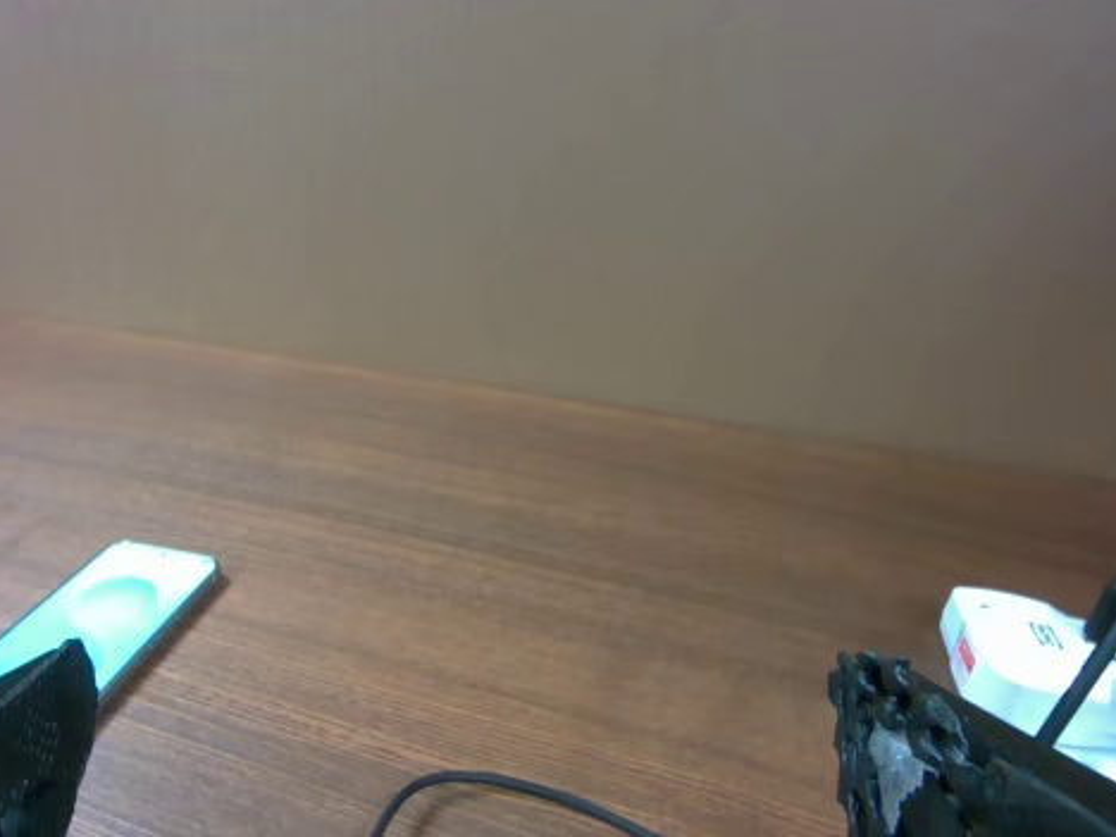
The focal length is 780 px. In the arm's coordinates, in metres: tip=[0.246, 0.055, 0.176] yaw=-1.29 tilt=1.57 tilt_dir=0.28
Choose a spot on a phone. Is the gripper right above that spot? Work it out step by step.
Phone: at (139, 585)
Going straight down, the gripper lands: below the image
Offset right in the image ≈ -0.162 m
Offset up in the image ≈ 0.248 m
Image right, in the arm's axes = (cos(yaw), sin(yaw)) = (cos(-1.29), sin(-1.29)) = (0.277, -0.961)
Image up, in the arm's axes = (-sin(yaw), cos(yaw)) = (0.961, 0.277)
Move = offset right × image right + offset up × image up = -0.162 × (0.277, -0.961) + 0.248 × (0.961, 0.277) = (0.193, 0.224) m
Target = tip + move = (0.246, 0.055) + (0.193, 0.224) = (0.439, 0.279) m
Distance to move = √(0.193² + 0.224²) = 0.296 m
Lined up (within 0.02 m)? 0.296 ≥ 0.02, so no
